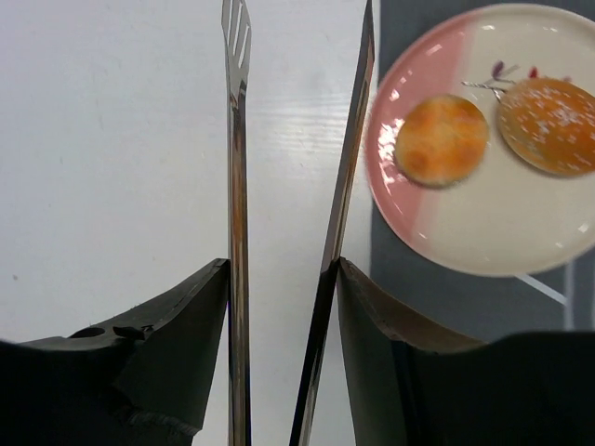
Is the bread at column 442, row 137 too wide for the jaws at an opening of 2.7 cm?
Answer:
Yep
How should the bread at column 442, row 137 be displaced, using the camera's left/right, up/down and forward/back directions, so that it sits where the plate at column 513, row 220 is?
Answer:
7.0 cm right, then 5.9 cm down, then 3.2 cm forward
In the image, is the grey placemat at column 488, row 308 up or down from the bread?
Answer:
Down
